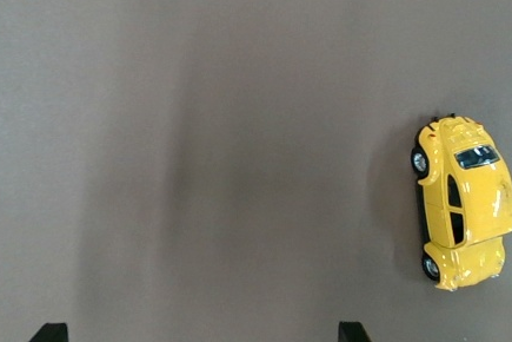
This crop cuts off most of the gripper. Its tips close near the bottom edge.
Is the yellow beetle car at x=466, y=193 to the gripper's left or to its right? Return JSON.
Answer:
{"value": "right"}
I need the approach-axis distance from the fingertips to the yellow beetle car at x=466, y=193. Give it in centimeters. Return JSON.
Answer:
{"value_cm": 8.8}
